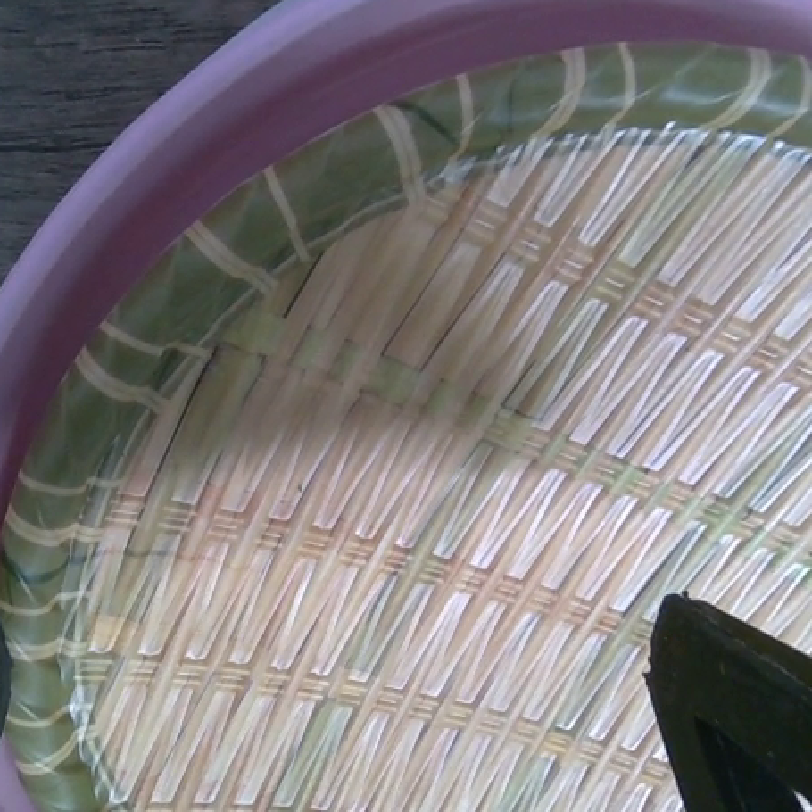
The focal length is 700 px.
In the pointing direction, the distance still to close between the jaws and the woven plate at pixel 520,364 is 3.7 cm.
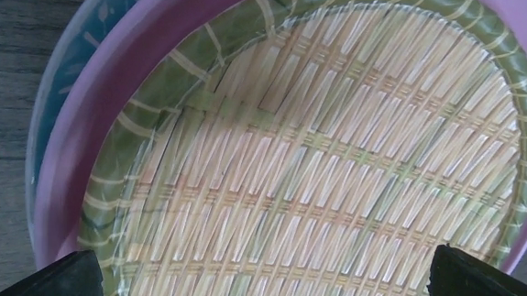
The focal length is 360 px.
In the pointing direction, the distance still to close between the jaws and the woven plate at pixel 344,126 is 4.2 cm.
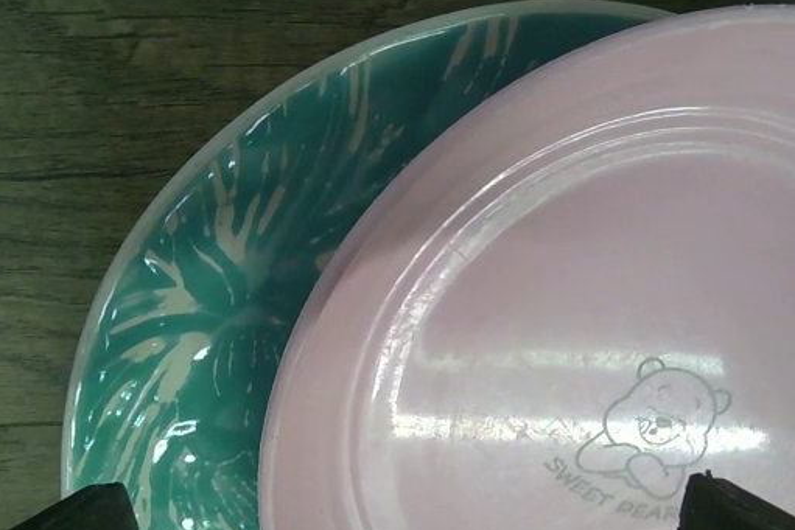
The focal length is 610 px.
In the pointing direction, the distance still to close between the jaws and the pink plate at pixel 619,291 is 6.0 cm.
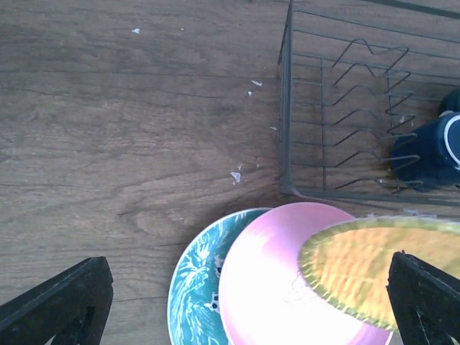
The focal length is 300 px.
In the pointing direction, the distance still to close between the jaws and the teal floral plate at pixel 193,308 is 16.4 cm.
